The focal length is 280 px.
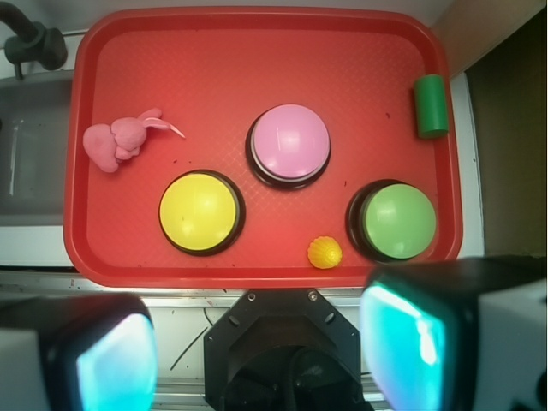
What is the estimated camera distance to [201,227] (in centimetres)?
26.0

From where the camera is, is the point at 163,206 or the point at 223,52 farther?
the point at 223,52

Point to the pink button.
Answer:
(288, 144)

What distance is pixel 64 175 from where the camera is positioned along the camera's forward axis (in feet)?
0.981

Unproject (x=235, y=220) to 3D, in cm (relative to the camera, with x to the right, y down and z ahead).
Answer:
(-2.3, 1.0, 26.6)

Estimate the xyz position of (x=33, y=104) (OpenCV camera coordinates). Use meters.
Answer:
(-0.261, -0.121, 0.303)

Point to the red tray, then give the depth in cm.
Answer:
(213, 51), 30.4 cm

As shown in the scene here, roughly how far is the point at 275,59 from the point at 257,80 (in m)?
0.032

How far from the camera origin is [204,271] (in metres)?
0.287

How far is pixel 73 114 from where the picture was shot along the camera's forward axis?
281 mm

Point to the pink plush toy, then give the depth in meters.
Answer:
(119, 141), 0.266 meters

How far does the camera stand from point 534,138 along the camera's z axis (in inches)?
9.27

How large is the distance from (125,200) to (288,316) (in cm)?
20.3

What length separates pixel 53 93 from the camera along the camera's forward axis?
30.3 centimetres

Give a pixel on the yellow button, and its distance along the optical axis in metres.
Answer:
(200, 211), 0.259 metres

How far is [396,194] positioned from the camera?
0.874 feet

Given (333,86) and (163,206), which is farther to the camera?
(333,86)

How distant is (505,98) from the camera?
0.865ft

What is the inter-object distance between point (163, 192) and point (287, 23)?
0.230 metres

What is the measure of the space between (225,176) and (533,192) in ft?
0.978
